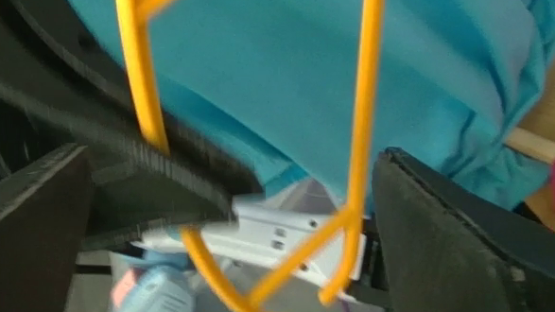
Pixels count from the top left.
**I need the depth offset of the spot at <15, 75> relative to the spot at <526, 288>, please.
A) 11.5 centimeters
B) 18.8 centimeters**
A)

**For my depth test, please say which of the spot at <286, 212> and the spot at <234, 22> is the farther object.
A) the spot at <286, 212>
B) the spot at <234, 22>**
A)

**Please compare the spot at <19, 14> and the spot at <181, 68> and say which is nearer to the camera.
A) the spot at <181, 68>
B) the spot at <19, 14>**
B)

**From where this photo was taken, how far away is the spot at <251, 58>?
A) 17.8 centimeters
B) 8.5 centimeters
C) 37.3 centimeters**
C)

